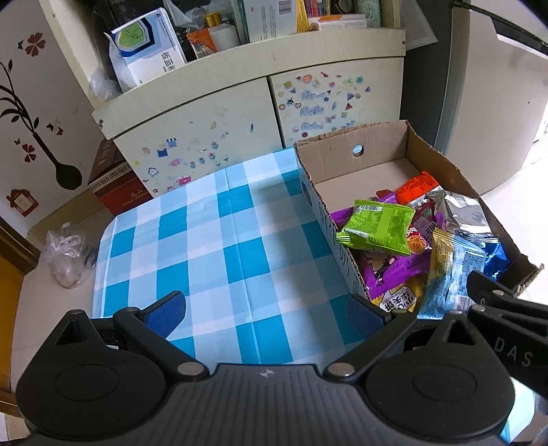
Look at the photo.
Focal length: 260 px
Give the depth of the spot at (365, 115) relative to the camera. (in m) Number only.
0.419
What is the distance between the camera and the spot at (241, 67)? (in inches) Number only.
12.1
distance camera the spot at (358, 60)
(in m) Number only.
0.329
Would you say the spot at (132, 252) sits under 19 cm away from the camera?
no
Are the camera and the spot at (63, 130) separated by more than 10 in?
yes
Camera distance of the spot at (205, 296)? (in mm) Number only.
307
